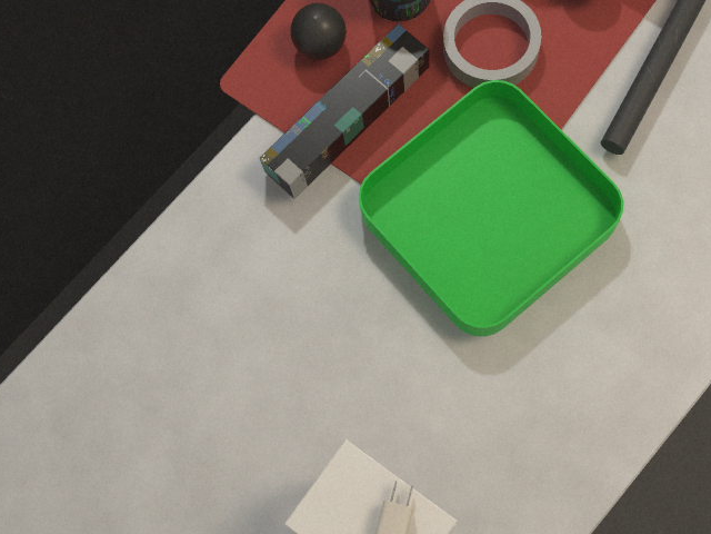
<question>the surface at 70,5 vs the tray at 490,207, which is further away</question>
<answer>The surface at 70,5.</answer>
<question>At what distance from the camera does the box at 346,111 appear? Roughly is fine.</question>
<answer>105cm.</answer>
<question>Determine the additional camera distance of the surface at 211,136 over the ball at 318,31. Roughly is fine.</question>
<answer>85cm.</answer>
<question>Could you estimate how far the surface at 482,168 is from the camera? Roughly is fine.</question>
<answer>106cm.</answer>
<question>Quick one: depth of the surface at 74,329? Roughly is fine.</question>
<answer>105cm.</answer>
<question>Report the depth value at the surface at 529,100. Roughly is fine.</question>
<answer>104cm.</answer>
<question>Let me know the depth of the surface at 189,363. Roughly is fine.</question>
<answer>103cm.</answer>
<question>I need to know if the surface at 330,448 is closer than 80cm to the camera.</question>
<answer>No.</answer>
